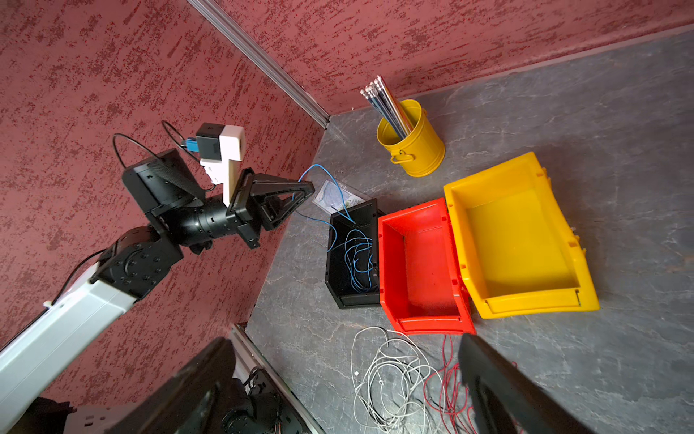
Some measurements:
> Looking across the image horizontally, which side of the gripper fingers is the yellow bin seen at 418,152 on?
Right.
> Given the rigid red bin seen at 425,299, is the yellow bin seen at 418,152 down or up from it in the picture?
Up.
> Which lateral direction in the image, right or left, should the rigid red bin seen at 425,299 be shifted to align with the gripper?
Left.
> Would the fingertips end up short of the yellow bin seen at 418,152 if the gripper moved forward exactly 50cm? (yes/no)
No.
